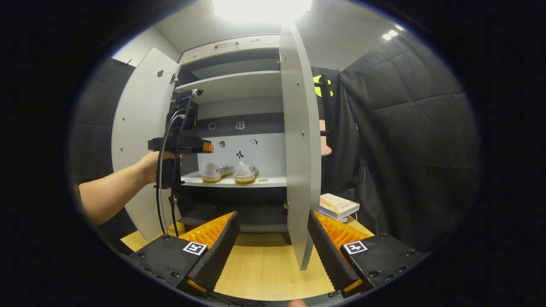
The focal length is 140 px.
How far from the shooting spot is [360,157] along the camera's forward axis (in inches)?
36.83

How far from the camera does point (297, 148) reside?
0.252 meters

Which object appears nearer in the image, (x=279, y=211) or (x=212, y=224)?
(x=212, y=224)

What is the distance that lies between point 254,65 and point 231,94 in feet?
0.682

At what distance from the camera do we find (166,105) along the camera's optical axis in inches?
14.56

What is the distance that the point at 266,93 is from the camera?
2.042ft

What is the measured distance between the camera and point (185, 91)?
1.441ft

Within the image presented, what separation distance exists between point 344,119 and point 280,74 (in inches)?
31.33

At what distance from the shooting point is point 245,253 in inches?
15.07

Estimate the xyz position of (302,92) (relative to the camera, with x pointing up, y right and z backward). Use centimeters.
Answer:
(11.1, 4.3, -18.4)

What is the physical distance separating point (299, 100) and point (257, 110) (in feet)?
1.661

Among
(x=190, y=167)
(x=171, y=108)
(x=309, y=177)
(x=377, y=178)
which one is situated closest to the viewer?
(x=309, y=177)

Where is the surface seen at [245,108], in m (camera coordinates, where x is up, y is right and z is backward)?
(0.293, -0.154, -0.669)

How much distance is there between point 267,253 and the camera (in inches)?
15.16

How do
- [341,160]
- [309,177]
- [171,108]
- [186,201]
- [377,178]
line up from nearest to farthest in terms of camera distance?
[309,177], [171,108], [186,201], [377,178], [341,160]

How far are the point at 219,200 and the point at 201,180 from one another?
0.892 feet

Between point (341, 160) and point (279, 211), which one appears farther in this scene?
point (341, 160)

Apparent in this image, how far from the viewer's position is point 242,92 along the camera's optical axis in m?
0.581

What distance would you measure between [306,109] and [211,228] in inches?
7.85

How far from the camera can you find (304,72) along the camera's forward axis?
0.164 meters

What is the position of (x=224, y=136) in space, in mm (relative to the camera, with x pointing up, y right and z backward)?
(120, -261, -679)

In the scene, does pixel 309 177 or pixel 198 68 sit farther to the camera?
pixel 198 68

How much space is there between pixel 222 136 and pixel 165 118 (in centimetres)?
33.5
